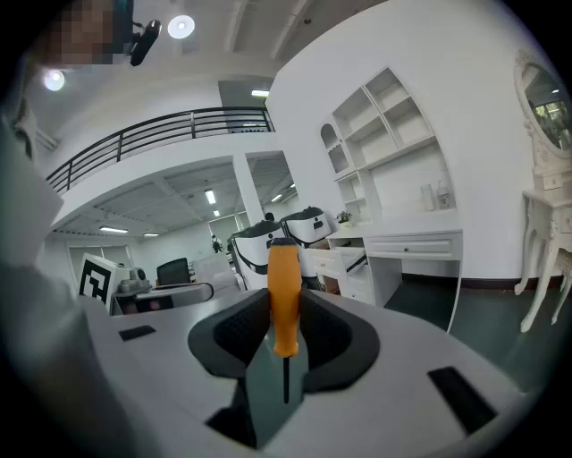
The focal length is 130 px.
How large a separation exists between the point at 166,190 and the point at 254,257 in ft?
8.92

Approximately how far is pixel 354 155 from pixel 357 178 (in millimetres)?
320

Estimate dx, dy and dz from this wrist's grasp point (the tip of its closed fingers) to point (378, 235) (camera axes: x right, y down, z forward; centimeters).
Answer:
(59.4, 1.0, 67.0)

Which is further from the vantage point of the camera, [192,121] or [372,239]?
[192,121]

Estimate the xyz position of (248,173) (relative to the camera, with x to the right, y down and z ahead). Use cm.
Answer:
(-65.9, -89.0, 214.7)

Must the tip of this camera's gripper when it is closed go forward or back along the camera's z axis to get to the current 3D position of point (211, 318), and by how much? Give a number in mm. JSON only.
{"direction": "back", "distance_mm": 50}

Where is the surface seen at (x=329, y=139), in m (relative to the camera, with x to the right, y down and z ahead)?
(0.433, -0.895, 1.224)

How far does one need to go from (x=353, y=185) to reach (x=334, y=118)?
747 millimetres

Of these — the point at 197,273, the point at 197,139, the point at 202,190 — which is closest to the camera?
the point at 197,273

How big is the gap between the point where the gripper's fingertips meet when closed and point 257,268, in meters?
1.26

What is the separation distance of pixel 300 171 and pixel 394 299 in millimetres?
2162

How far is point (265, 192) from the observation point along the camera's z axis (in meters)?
4.87

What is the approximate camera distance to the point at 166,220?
12.686 ft

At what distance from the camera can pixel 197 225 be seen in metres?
4.68

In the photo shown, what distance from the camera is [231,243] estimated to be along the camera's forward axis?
4.936 ft

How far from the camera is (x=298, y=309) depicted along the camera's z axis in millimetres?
97

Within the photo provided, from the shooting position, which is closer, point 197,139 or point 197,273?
point 197,273

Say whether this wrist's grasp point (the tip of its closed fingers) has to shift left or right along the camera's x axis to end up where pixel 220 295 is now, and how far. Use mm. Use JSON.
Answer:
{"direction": "left", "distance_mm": 748}

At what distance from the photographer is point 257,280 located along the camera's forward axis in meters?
1.29

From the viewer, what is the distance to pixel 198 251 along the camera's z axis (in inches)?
180.76

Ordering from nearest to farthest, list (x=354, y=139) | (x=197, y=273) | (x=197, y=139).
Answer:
(x=354, y=139) < (x=197, y=273) < (x=197, y=139)

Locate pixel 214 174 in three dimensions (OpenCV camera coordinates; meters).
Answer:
(-1.736, -1.228, 2.921)

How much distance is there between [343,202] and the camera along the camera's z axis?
4.456ft

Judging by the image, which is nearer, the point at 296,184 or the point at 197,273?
the point at 197,273

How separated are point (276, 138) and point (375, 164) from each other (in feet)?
7.03

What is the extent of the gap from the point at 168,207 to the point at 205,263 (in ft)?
10.93

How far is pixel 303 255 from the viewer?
5.352 ft
